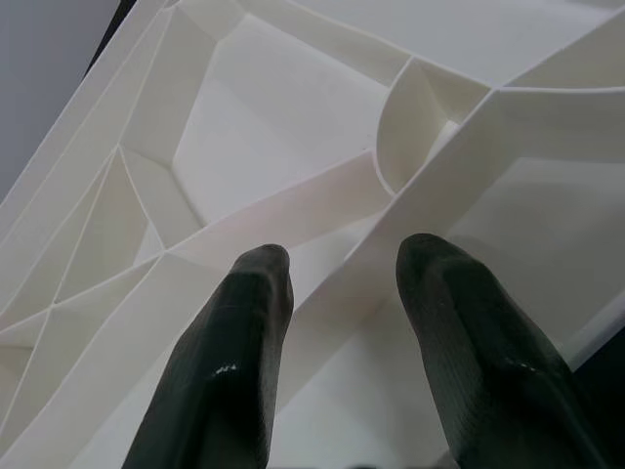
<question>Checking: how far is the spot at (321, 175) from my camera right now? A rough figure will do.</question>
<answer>I'd say 0.12 m.</answer>
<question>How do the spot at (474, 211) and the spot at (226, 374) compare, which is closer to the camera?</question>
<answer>I'd say the spot at (226, 374).</answer>
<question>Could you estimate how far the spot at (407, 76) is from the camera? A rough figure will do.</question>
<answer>Maybe 0.12 m.</answer>
